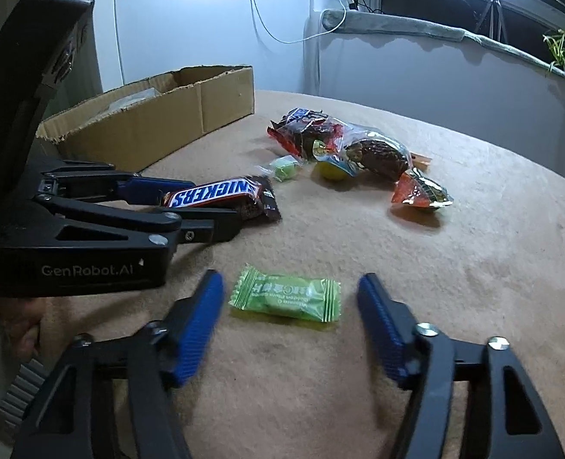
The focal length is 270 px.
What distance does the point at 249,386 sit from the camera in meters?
0.09

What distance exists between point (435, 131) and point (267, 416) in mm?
348

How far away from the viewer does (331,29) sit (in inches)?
23.73

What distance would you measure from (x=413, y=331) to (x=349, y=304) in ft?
0.14

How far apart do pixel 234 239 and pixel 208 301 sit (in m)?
0.05

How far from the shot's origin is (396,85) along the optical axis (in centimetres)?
62.7

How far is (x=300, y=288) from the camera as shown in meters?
0.12

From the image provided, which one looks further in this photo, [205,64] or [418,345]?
[205,64]

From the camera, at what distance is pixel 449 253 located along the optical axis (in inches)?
5.33

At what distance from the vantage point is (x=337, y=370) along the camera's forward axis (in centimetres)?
9.3

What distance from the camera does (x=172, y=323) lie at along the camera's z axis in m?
0.08

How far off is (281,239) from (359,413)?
99 mm

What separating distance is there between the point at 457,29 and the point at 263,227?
0.75 metres

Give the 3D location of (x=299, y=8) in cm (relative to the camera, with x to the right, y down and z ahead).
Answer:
(4.6, -62.2, 55.5)

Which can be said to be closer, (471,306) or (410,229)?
(471,306)

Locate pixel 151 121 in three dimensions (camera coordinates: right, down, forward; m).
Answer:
(-0.115, -0.092, 0.198)

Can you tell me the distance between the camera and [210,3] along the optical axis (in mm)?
341

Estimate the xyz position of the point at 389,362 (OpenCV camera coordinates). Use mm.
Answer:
(35, 45, 75)

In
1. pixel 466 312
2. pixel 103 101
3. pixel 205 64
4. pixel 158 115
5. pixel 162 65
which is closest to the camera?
pixel 466 312

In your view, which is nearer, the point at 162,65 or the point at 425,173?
the point at 425,173

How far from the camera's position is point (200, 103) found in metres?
0.24

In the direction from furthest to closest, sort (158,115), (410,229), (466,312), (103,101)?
(103,101) → (158,115) → (410,229) → (466,312)

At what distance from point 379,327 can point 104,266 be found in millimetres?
97
